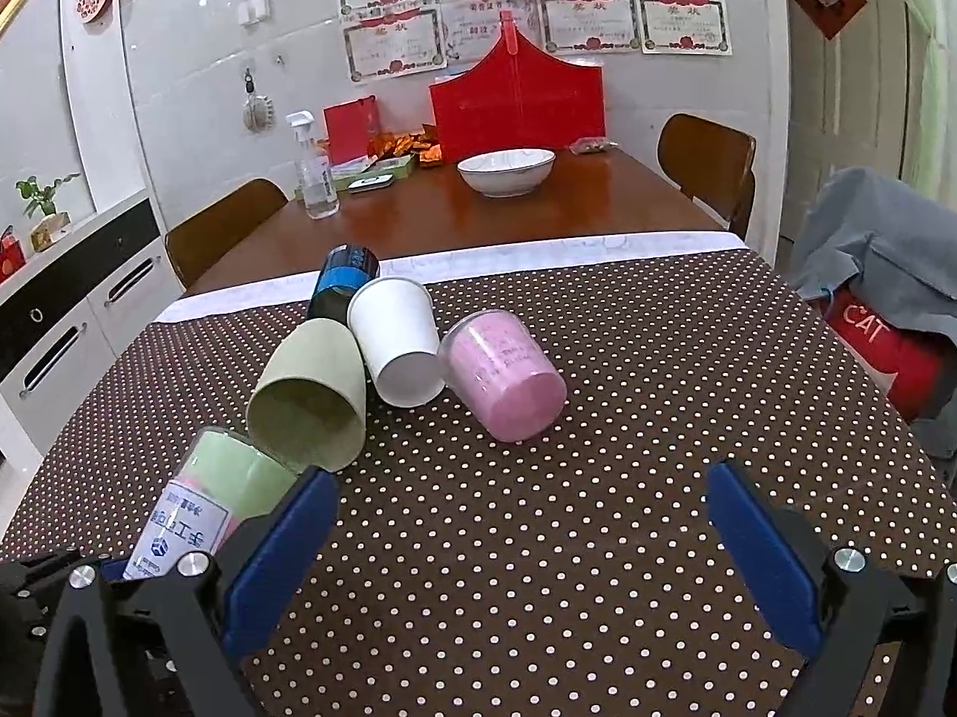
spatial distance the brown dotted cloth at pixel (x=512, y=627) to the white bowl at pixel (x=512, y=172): 0.641 m
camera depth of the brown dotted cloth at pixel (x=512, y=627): 0.186 m
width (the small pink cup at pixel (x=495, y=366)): 0.057 m
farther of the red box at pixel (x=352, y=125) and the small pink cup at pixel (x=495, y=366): The red box
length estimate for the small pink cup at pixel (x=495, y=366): 0.088 m
